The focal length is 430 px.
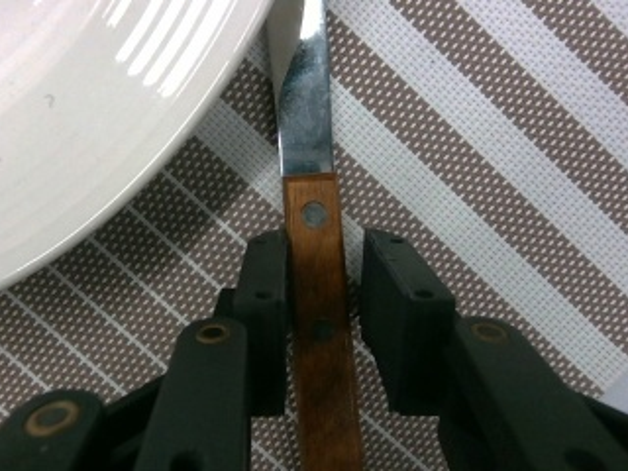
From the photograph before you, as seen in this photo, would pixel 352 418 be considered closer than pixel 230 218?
Yes

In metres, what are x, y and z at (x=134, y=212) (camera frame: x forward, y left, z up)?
(0.115, 0.050, 0.006)

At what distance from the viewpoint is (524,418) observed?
0.05m

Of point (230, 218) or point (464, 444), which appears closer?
point (464, 444)

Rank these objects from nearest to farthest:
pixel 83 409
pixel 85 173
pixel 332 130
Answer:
pixel 83 409 → pixel 85 173 → pixel 332 130

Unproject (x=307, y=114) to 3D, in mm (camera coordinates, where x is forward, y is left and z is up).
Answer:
(100, 2, 28)

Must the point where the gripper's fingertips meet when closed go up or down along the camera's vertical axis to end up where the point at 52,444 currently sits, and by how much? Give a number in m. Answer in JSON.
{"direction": "down", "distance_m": 0.017}

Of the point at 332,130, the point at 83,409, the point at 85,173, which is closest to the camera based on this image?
the point at 83,409

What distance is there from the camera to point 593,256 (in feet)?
0.41

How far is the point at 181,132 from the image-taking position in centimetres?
8.2

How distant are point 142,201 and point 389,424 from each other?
0.320 feet

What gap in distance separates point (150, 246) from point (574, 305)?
0.12 metres

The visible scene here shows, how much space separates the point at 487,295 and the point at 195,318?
0.08 m

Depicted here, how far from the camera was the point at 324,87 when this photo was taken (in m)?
0.10

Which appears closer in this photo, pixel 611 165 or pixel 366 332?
pixel 366 332

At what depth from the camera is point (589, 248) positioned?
124 millimetres

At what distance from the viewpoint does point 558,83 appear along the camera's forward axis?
0.12 metres

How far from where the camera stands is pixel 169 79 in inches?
3.35

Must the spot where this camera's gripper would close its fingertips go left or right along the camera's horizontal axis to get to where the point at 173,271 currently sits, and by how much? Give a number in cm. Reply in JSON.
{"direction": "left", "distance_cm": 4.3}

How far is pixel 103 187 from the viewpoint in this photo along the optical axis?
0.277 ft

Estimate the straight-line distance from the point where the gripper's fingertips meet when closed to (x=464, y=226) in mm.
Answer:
40

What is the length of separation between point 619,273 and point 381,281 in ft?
0.27

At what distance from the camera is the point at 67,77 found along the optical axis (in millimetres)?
95

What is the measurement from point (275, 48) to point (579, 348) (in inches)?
4.62

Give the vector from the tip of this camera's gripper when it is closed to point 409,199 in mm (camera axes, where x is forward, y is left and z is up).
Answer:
(5, -23, 18)

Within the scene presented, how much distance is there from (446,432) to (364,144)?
73mm

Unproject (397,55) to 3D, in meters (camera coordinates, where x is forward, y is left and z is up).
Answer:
(0.115, -0.022, 0.048)
